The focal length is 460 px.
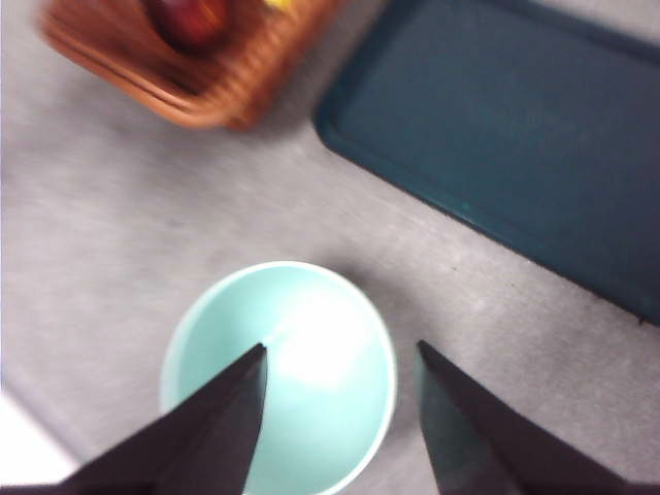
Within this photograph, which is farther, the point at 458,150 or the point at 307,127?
the point at 307,127

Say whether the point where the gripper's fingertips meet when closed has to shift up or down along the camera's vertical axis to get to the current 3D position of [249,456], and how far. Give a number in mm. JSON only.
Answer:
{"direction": "down", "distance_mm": 18}

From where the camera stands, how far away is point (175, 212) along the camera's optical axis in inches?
13.33

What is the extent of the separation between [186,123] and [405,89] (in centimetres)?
15.0

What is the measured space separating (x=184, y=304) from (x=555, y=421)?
0.777 ft

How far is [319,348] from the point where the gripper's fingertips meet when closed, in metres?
0.170

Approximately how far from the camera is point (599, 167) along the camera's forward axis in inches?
11.11

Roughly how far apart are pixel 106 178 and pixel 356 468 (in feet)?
0.923

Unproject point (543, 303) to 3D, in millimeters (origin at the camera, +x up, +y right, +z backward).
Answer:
(-33, 119, -269)

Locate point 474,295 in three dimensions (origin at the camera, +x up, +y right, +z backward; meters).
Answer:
(-0.030, 0.082, -0.279)

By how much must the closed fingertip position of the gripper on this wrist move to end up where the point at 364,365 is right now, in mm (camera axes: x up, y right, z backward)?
(-42, 15, -156)

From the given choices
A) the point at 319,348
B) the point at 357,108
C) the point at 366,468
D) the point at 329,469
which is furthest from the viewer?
the point at 357,108

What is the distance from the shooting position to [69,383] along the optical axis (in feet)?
1.036

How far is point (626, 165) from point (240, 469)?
280mm

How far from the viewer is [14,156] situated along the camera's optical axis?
386 millimetres

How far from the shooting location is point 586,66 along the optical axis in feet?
0.991

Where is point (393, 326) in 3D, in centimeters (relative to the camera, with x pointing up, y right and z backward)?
(-4.9, 3.4, -28.4)

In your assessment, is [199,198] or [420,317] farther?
[199,198]

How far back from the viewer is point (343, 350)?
0.937ft

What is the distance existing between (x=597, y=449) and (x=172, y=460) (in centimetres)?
24.6

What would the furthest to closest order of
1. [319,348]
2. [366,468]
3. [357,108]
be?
[357,108]
[319,348]
[366,468]

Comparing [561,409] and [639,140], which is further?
[639,140]

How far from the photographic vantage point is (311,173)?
0.325m

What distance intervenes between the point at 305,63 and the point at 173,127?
11.3 cm

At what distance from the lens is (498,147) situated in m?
0.299

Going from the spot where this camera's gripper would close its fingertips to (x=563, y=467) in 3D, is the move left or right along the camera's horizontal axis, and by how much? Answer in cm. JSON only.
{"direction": "right", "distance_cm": 3.2}

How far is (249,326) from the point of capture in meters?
0.277
